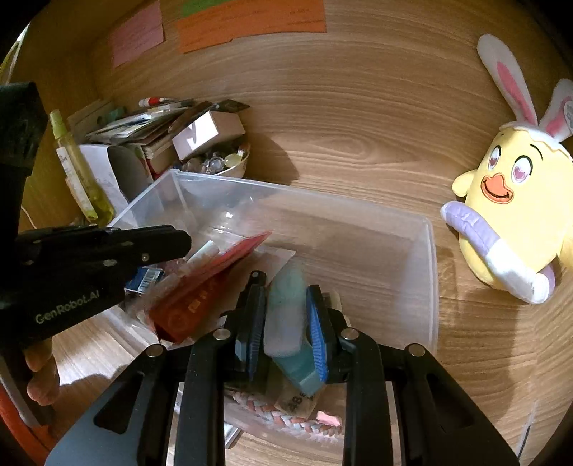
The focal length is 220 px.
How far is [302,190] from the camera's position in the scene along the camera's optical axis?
171 mm

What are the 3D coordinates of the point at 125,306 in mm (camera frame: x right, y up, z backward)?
(-147, -66, -155)

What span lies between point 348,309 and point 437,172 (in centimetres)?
21.9

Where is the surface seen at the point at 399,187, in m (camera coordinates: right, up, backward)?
(0.157, 0.064, -0.276)

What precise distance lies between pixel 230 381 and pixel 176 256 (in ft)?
0.309

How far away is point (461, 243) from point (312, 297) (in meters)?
0.189

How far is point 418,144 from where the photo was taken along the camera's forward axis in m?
0.227

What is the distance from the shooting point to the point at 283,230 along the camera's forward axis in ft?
0.684

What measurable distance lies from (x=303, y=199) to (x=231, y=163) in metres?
0.128

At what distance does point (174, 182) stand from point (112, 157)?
0.092 meters

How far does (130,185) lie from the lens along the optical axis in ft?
0.760

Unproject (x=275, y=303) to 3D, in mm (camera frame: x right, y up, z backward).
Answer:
(-6, -38, -116)

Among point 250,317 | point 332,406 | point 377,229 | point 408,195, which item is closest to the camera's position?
point 250,317

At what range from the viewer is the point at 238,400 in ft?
0.331

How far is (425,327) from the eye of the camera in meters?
0.093

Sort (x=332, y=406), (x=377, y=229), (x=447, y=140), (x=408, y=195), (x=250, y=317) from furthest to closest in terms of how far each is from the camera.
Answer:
(x=408, y=195), (x=447, y=140), (x=377, y=229), (x=332, y=406), (x=250, y=317)

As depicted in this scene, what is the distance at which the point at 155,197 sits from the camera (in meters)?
0.197

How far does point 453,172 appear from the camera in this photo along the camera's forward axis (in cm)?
22.8

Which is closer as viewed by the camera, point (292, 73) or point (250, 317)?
point (250, 317)

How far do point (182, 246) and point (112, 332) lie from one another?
0.473ft

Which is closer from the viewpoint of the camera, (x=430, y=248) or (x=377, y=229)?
(x=430, y=248)

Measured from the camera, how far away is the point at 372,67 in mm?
184

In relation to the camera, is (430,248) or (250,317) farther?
(430,248)
